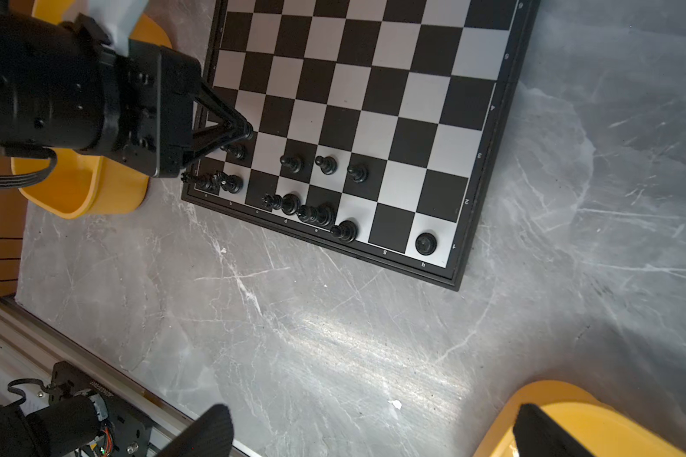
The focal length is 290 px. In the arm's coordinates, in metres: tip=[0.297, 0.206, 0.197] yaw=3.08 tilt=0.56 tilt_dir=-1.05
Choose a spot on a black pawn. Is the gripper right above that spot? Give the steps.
Black pawn: pixel (325, 163)
Spot straight below the gripper: (435, 309)
Offset right in the image ~ -0.091 m
Offset up in the image ~ 0.124 m
Image right, in the arm's axes = (cos(yaw), sin(yaw)) = (cos(3.08), sin(3.08)) = (-0.998, 0.062)
Image up, in the arm's axes = (-sin(yaw), cos(yaw)) = (-0.062, -0.998)
Move = offset right * image right + offset up * image up = -0.091 * (-0.998, 0.062) + 0.124 * (-0.062, -0.998) = (0.083, -0.129) m
Goal = tip + move = (0.297, 0.206) + (0.083, -0.129) = (0.380, 0.077) m
Distance to move = sqrt(0.083**2 + (-0.129)**2) = 0.153 m
Lined up (within 0.02 m)? 0.153 >= 0.02, so no
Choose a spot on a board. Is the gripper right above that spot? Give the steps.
Board: pixel (377, 83)
Spot straight below the gripper: (435, 309)
Offset right in the image ~ -0.047 m
Offset up in the image ~ 0.190 m
Image right, in the arm's axes = (cos(yaw), sin(yaw)) = (cos(3.08), sin(3.08)) = (-0.998, 0.062)
Image up, in the arm's axes = (-sin(yaw), cos(yaw)) = (-0.062, -0.998)
Move = offset right * image right + offset up * image up = -0.047 * (-0.998, 0.062) + 0.190 * (-0.062, -0.998) = (0.035, -0.193) m
Goal = tip + move = (0.297, 0.206) + (0.035, -0.193) = (0.332, 0.013) m
Distance to move = sqrt(0.035**2 + (-0.193)**2) = 0.196 m
Lined up (within 0.02 m)? 0.196 >= 0.02, so no
